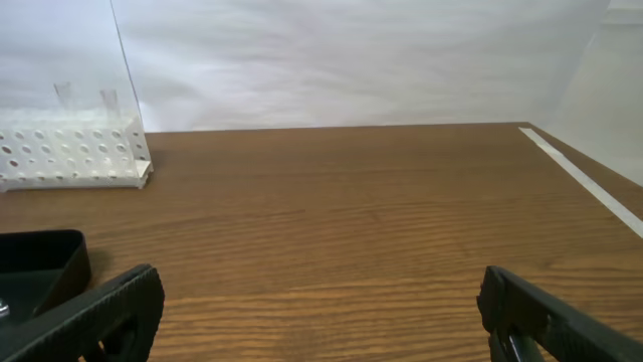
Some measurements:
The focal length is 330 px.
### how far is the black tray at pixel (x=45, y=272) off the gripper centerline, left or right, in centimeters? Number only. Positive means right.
-27

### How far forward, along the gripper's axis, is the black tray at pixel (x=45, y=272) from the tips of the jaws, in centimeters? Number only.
13

